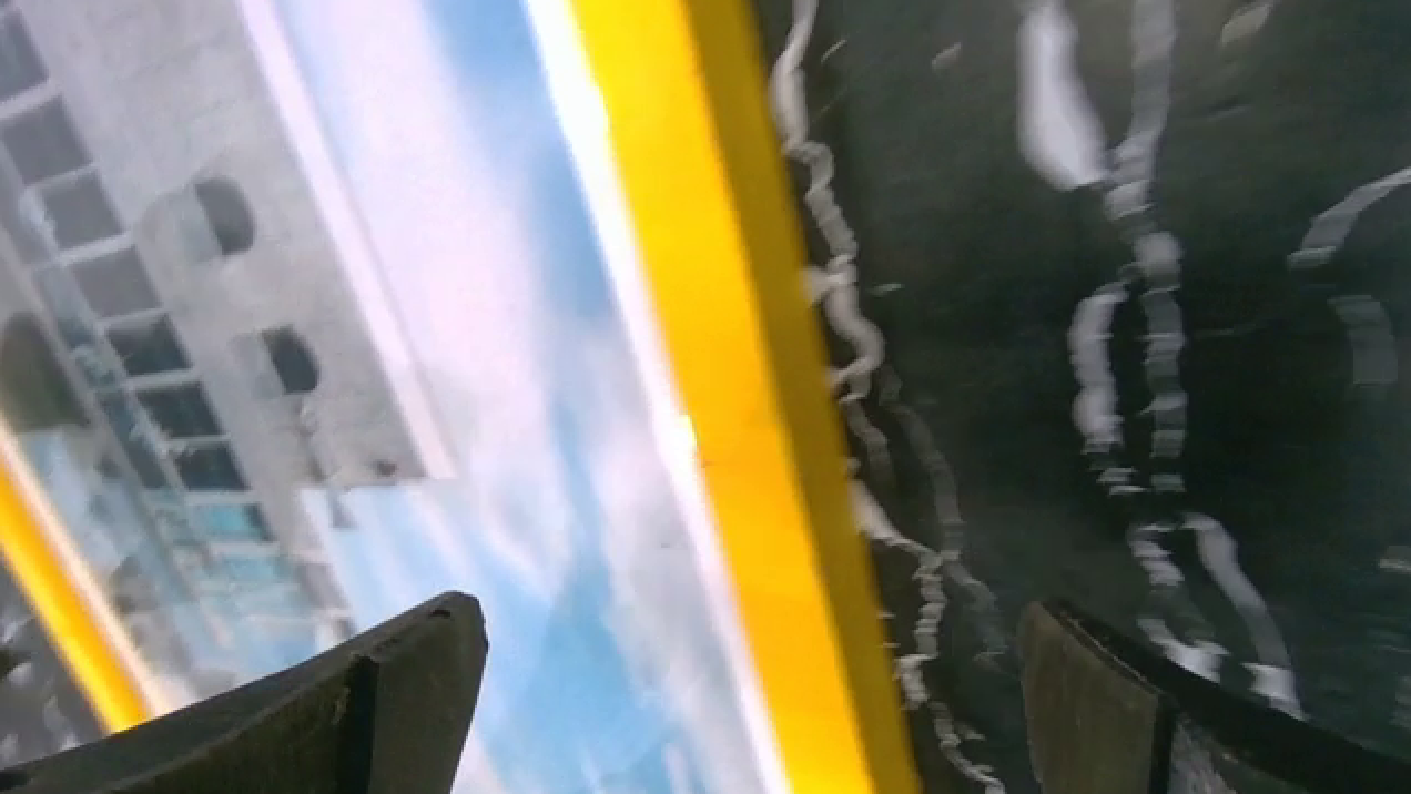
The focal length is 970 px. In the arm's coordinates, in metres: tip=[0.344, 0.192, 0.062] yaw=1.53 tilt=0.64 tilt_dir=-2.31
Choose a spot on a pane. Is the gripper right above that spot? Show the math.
Pane: pixel (1, 60)
Going straight down, the gripper lands at: (843, 524)
Error right in the picture ≈ -0.227 m
Error up in the picture ≈ 0.073 m
Picture right, in the arm's axes = (cos(yaw), sin(yaw)) = (cos(1.53), sin(1.53)) = (0.041, 0.999)
Picture up, in the arm's axes = (-sin(yaw), cos(yaw)) = (-0.999, 0.041)
Move = error right × picture right + error up × picture up = -0.227 × (0.041, 0.999) + 0.073 × (-0.999, 0.041) = (-0.082, -0.224) m
Goal = tip + move = (0.344, 0.192) + (-0.082, -0.224) = (0.262, -0.032) m
Length of the move = √((-0.082)² + (-0.224)²) = 0.239 m
Lined up (within 0.02 m)? 0.239 ≥ 0.02, so no
